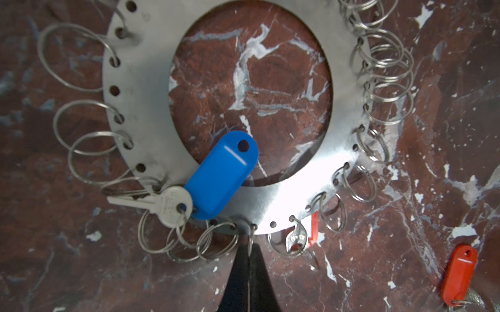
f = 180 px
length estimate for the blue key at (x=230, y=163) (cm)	4.3
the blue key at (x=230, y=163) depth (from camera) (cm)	8.7
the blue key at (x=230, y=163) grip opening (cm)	2.2
